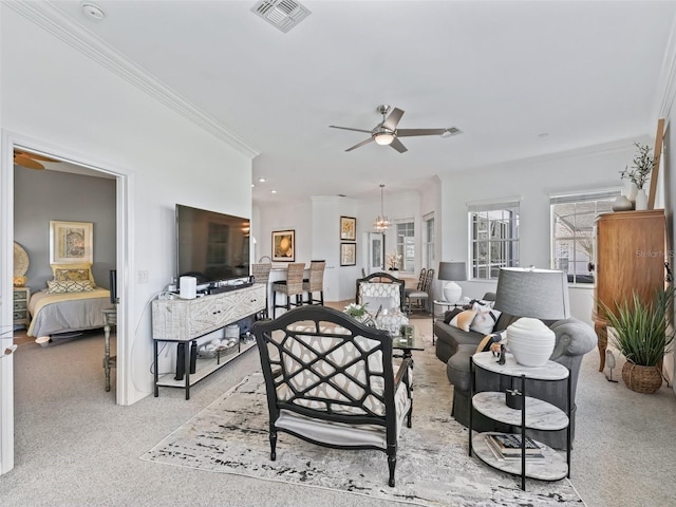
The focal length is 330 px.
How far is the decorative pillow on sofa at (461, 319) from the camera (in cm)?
368.7
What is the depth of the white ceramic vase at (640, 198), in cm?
343.8
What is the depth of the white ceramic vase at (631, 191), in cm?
364.7
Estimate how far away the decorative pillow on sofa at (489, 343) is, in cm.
255.3
